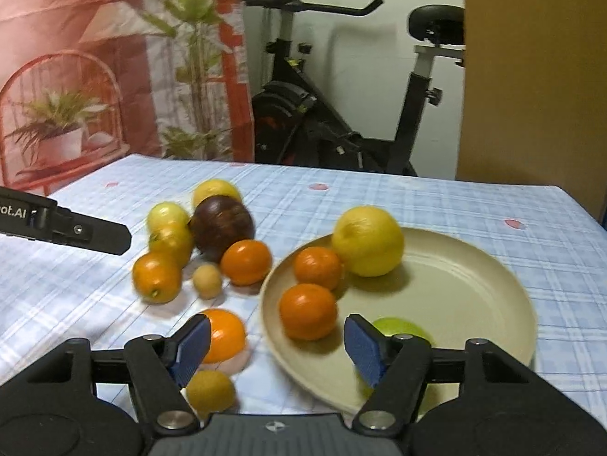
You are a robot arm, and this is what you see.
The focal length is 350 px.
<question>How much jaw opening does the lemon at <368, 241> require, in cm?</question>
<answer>5.1cm.</answer>
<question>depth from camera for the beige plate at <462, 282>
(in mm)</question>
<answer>250mm.</answer>
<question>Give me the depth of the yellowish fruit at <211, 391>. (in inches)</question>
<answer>6.7in.</answer>
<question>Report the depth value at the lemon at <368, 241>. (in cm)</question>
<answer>24.0cm.</answer>
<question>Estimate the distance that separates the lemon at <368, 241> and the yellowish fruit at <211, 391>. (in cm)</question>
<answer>14.6cm.</answer>
